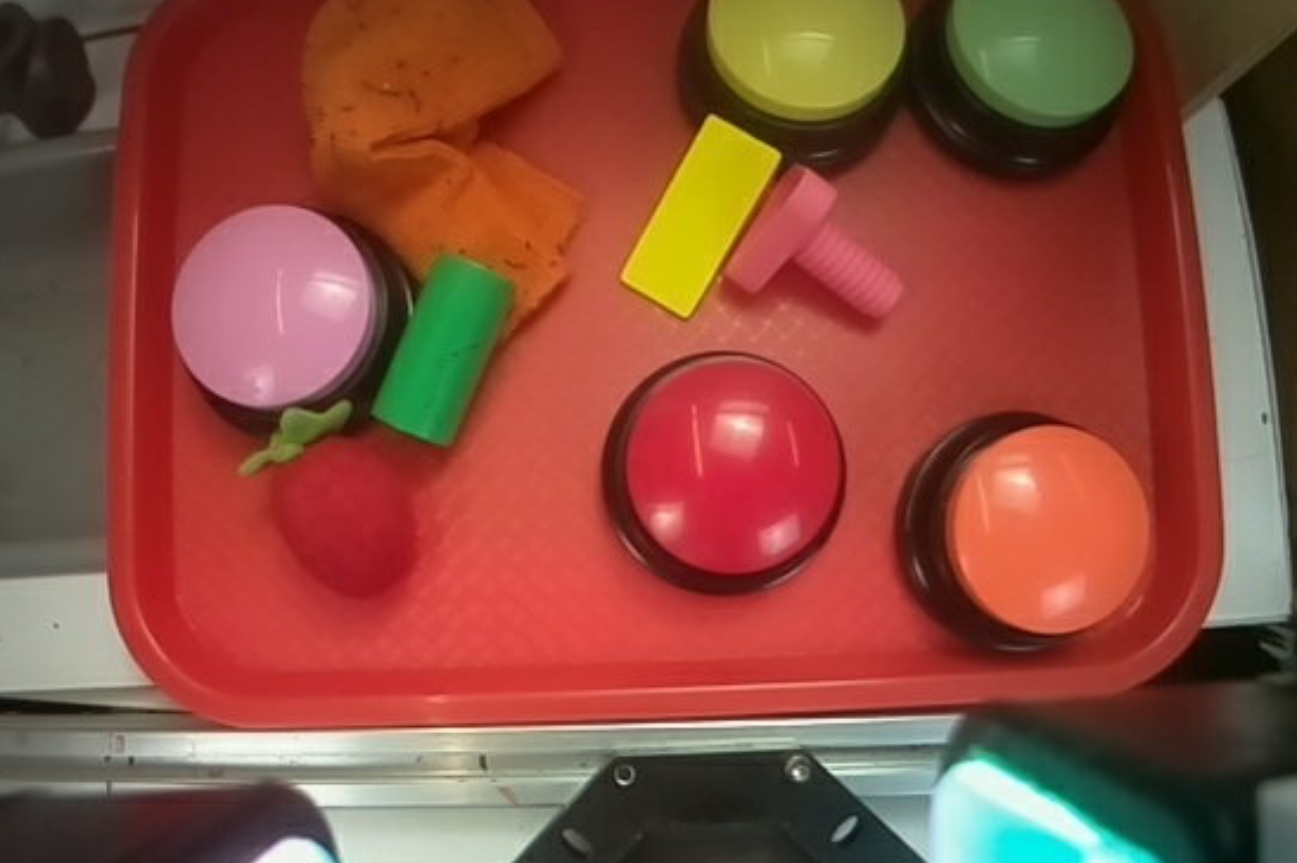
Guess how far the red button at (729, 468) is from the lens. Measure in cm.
Approx. 25.4cm
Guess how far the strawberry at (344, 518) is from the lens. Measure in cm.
Approx. 24.4cm
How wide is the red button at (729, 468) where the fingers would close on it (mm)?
Approx. 82mm
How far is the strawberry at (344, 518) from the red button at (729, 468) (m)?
Approx. 0.123m
